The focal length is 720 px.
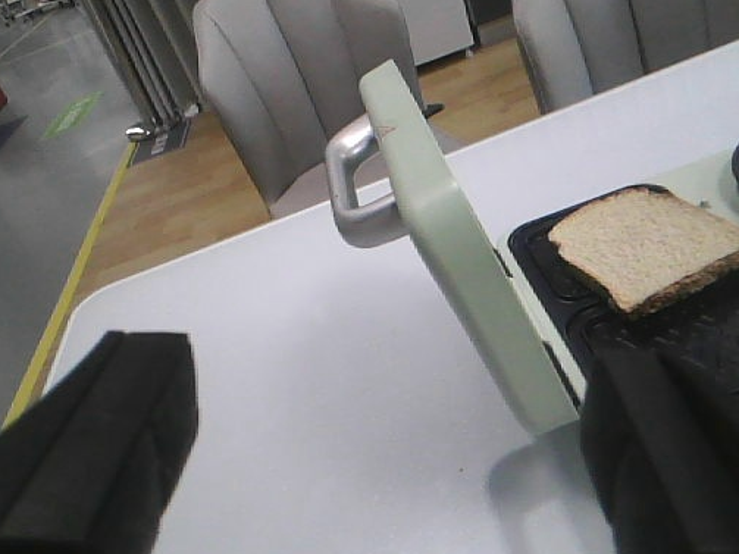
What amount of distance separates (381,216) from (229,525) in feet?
0.968

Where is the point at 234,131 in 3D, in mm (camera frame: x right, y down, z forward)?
(-295, -317, 1560)

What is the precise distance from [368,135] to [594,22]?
99.8cm

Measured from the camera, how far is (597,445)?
102 millimetres

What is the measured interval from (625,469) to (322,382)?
55.0cm

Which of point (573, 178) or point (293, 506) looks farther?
point (573, 178)

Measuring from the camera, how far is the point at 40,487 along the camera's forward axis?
76mm

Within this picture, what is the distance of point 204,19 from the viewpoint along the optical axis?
1.559m

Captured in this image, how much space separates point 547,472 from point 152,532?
42.6 centimetres

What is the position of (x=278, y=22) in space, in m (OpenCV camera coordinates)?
(-0.210, -0.585, 1.632)

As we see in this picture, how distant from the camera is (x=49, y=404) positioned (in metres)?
0.089

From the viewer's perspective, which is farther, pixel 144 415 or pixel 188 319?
pixel 188 319

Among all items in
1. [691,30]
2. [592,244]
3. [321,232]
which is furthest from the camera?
[691,30]

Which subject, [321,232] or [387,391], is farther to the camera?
[321,232]

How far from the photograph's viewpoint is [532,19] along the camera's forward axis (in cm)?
120.7

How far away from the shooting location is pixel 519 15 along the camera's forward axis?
120.9 cm

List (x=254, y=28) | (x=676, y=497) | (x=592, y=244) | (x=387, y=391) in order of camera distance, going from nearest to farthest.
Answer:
(x=676, y=497), (x=592, y=244), (x=387, y=391), (x=254, y=28)

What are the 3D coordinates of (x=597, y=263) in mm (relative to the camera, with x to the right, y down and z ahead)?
(163, -10, 513)

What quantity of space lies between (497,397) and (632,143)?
0.375 meters

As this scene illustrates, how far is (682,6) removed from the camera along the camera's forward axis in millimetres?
1268

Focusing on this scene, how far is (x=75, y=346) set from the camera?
0.819 m

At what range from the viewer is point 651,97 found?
2.743 ft

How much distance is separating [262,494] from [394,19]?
125.9 cm
